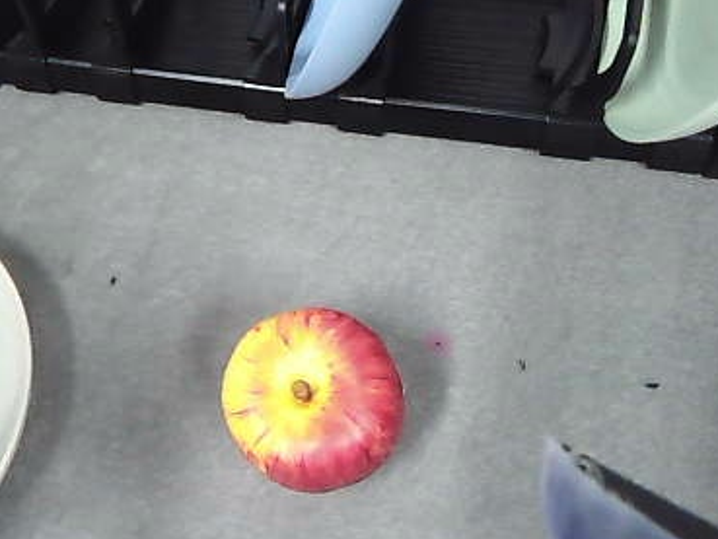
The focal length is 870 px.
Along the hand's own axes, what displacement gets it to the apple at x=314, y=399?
20 millimeters right, then 84 millimeters down, then 176 millimeters forward

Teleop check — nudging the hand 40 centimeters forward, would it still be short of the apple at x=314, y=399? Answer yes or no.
no

